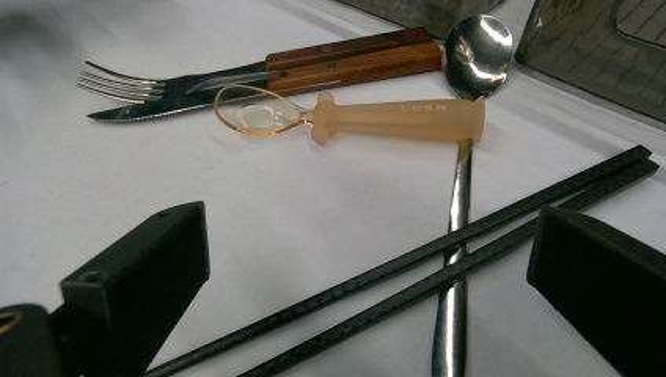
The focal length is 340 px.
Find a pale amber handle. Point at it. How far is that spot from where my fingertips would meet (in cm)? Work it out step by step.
Where the fingertips would meet: pixel (359, 208), depth ≈ 11.2 cm
Pale amber handle: pixel (437, 120), depth ≈ 15.0 cm
Ahead = object depth − fingertip depth = 15.0 − 11.2 = 3.8 cm
Right of the fingertips ≈ 3.7 cm
Down from the fingertips ≈ -3.7 cm
Straight-line distance = √(ahead² + right² + down²) = √(3.8² + 3.7² + (-3.7)²) = 6.5 cm
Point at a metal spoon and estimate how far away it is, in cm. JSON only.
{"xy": [479, 43], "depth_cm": 17.5}
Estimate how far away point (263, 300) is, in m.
0.124
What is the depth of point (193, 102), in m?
0.189
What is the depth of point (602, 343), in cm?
6.8
